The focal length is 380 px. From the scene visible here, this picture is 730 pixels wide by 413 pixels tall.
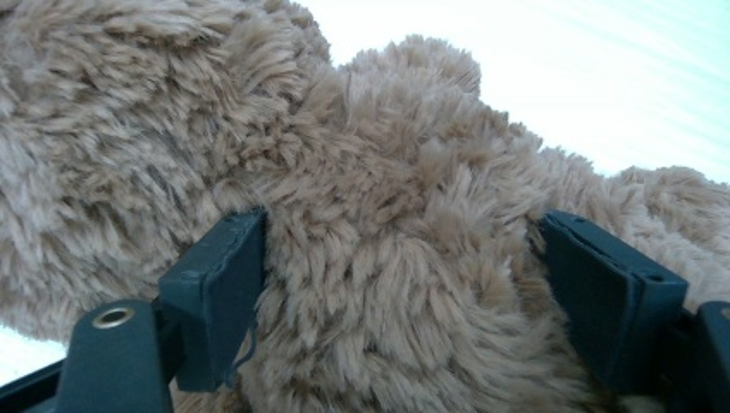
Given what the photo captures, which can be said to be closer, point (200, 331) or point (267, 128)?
point (200, 331)

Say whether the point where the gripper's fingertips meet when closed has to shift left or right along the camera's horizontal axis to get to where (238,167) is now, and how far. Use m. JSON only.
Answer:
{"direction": "left", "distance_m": 0.040}

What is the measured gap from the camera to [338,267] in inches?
3.46

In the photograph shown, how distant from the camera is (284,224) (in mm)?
92

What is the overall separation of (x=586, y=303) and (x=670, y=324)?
0.046 ft

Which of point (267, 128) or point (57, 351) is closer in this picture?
point (267, 128)

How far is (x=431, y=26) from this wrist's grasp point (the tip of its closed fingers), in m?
0.199

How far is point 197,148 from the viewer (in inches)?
3.58

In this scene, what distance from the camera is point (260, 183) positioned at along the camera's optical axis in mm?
93

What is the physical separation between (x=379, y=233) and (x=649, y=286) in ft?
0.174

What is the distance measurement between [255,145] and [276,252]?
0.027 meters

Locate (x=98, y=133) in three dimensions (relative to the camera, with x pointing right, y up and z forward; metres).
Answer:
(-0.062, 0.017, 0.086)

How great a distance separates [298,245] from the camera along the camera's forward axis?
9.0 centimetres

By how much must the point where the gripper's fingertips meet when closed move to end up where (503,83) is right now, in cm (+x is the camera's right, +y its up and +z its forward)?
(8.2, 8.6, 13.0)

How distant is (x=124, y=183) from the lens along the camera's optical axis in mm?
89

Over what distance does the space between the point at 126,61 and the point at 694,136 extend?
31.1 centimetres

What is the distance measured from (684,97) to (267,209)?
0.301 metres

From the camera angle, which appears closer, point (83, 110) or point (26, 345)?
point (83, 110)

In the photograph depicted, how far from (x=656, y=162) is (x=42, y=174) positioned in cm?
29.4

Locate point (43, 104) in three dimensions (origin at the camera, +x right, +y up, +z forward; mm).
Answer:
(-72, 23, 84)

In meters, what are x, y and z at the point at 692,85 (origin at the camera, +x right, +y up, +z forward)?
(0.230, 0.084, 0.259)

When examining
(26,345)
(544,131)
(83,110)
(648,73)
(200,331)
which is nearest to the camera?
(200,331)

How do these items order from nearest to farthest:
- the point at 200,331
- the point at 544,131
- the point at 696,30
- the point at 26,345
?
the point at 200,331, the point at 26,345, the point at 544,131, the point at 696,30

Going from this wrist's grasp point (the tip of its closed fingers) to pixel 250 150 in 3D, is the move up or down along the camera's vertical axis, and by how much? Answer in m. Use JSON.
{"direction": "up", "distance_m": 0.020}

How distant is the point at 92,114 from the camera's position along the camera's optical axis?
0.085 m

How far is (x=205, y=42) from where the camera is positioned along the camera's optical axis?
0.292 ft

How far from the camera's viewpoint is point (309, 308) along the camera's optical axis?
0.285 feet
